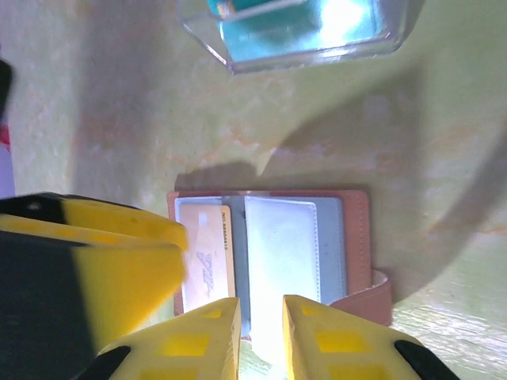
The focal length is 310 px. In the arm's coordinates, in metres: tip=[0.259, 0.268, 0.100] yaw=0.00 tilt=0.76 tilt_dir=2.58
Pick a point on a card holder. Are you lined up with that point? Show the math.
Card holder: at (269, 253)
Spot straight below the gripper: (360, 253)
Offset right in the image ≈ -0.051 m
Offset up in the image ≈ -0.005 m
Image right, in the arm's axes = (cos(yaw), sin(yaw)) = (cos(0.00), sin(0.00)) = (1.000, 0.000)
Image up, in the arm's axes = (-sin(yaw), cos(yaw)) = (0.000, 1.000)
Move = offset right * image right + offset up * image up = -0.051 * (1.000, 0.000) + (-0.005) * (0.000, 1.000) = (-0.051, -0.005) m
Target = tip + move = (0.259, 0.268) + (-0.051, -0.005) = (0.208, 0.263) m
Distance to move = sqrt((-0.051)^2 + (-0.005)^2) = 0.051 m
Lined up (within 0.02 m)? 0.051 >= 0.02, so no
